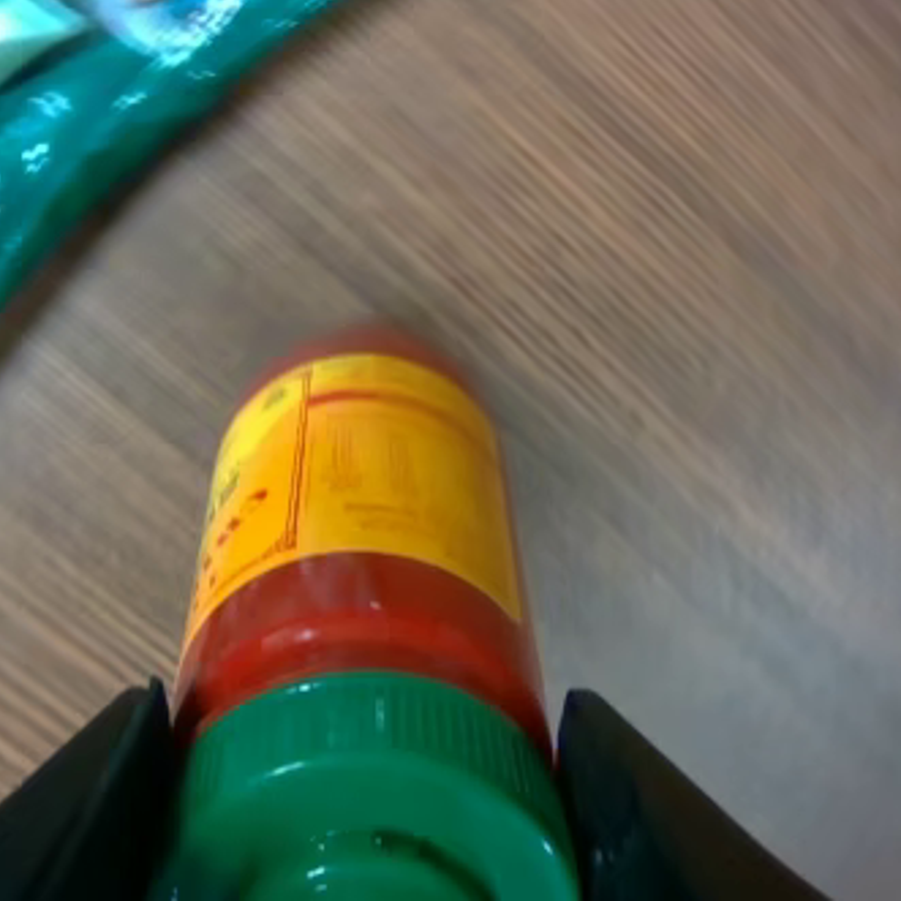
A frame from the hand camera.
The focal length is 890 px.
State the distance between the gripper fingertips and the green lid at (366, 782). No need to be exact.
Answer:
Roughly 2 centimeters.
